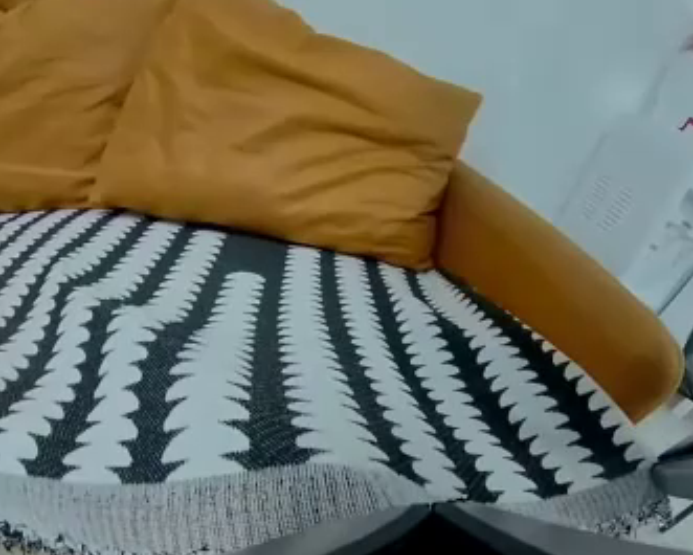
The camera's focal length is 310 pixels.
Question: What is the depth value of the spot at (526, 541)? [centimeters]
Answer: 5.4 cm, roughly.

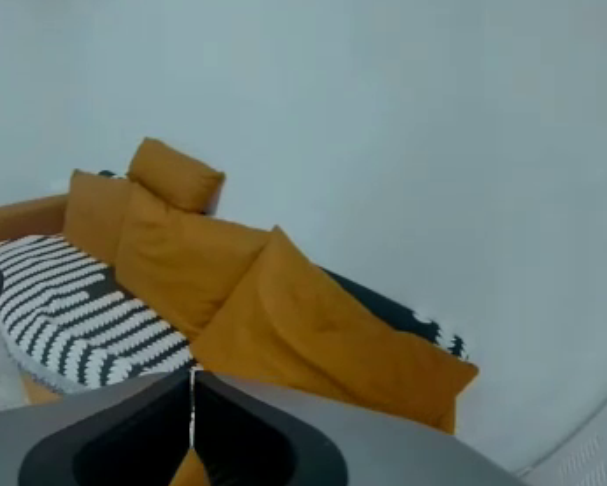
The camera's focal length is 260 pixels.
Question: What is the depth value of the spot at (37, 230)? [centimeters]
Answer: 75.8 cm, roughly.

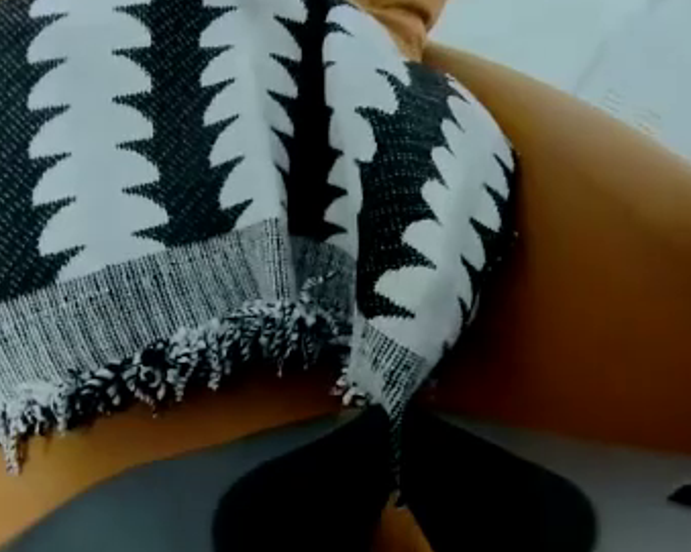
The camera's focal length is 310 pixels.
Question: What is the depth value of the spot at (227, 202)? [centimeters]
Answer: 11.8 cm, roughly.

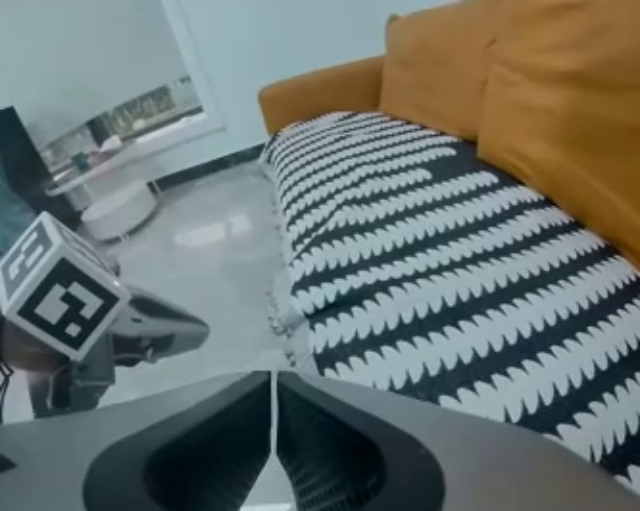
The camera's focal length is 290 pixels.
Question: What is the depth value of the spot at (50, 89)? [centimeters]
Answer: 112.4 cm, roughly.

